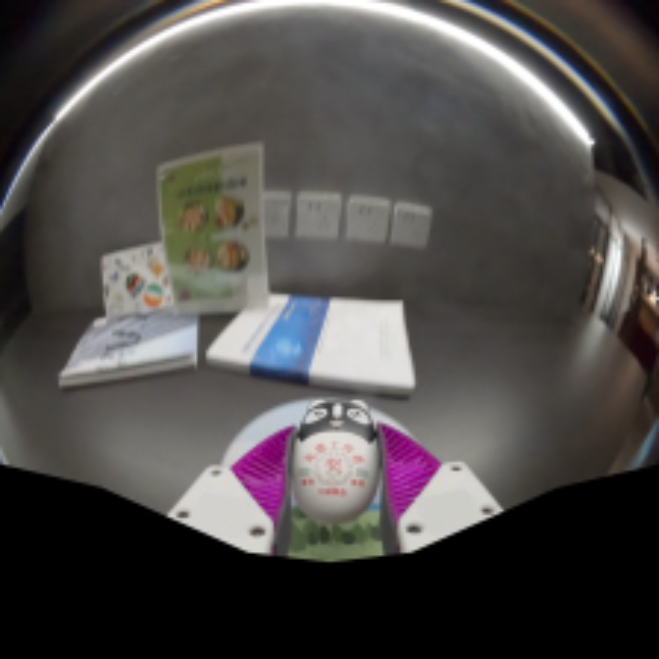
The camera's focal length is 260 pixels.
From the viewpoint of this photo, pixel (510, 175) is 18.1 inches away.
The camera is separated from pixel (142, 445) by 8.5 inches.
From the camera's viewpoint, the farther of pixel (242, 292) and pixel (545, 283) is pixel (545, 283).
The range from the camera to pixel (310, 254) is 20.9 inches.
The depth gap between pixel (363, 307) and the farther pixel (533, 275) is 4.5 inches.
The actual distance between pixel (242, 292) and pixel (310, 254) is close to 6.5 inches.
